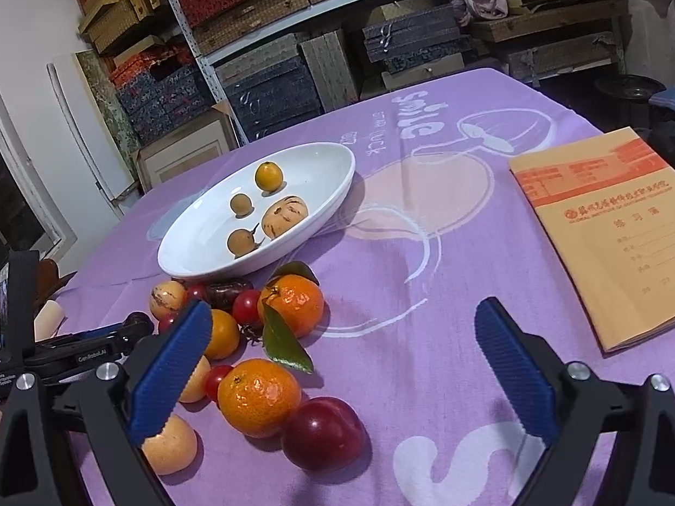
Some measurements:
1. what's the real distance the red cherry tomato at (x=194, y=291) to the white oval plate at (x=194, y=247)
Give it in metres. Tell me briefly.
Approximately 0.123 m.
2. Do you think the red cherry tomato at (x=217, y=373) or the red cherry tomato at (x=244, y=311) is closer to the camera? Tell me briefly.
The red cherry tomato at (x=217, y=373), I think.
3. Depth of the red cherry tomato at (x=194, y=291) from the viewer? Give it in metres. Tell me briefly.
0.275 m or so.
